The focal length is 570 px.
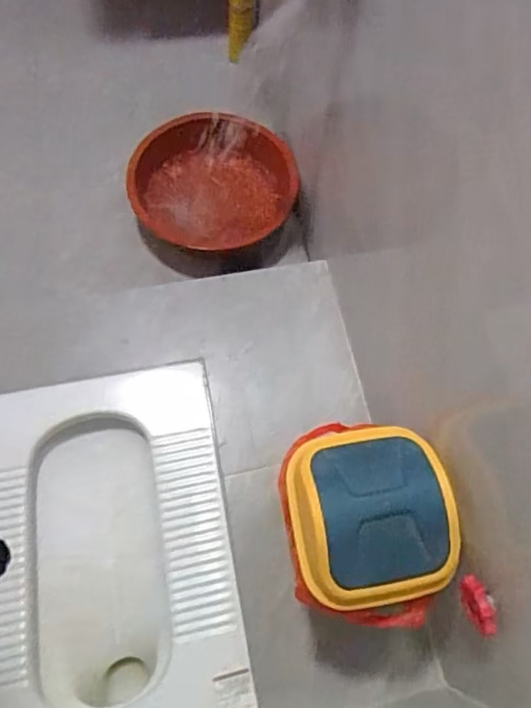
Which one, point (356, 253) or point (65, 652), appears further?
point (356, 253)

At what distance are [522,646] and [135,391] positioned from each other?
75.9 centimetres

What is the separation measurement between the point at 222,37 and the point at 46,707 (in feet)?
5.062

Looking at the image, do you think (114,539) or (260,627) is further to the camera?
(114,539)

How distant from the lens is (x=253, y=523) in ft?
3.385

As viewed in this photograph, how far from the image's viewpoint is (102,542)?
3.549 ft

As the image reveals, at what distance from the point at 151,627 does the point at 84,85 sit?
1438 millimetres

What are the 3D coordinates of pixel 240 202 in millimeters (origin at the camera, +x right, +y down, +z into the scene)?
(-58, -357, 1293)

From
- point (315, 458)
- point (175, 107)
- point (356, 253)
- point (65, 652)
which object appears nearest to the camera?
point (315, 458)

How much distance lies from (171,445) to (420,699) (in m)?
0.543

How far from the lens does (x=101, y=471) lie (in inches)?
42.51

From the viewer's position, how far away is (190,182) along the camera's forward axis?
132.2cm

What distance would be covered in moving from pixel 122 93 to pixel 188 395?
1.049 metres

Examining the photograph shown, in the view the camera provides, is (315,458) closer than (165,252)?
Yes

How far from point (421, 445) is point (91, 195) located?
39.81 inches

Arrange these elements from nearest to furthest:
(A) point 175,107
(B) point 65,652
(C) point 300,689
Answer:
(C) point 300,689
(B) point 65,652
(A) point 175,107

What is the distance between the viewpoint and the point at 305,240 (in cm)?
128.1

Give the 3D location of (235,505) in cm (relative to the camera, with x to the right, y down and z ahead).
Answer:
(-5.2, 25.5, 104.2)

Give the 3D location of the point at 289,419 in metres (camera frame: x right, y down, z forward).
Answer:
(0.046, 0.116, 1.090)

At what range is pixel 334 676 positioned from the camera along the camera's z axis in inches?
36.85

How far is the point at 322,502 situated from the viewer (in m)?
0.730

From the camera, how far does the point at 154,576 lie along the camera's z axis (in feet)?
3.577

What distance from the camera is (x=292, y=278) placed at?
1180mm
